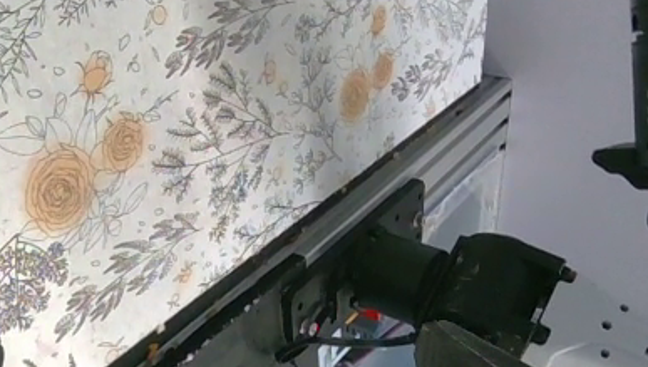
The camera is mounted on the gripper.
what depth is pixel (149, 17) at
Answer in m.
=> 0.343 m.
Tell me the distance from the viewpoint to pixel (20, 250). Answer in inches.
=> 12.0 in.
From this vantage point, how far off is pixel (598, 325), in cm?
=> 49.0 cm.
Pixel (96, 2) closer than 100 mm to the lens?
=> No.
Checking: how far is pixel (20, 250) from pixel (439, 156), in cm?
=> 44.5 cm.
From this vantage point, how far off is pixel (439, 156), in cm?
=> 67.9 cm.
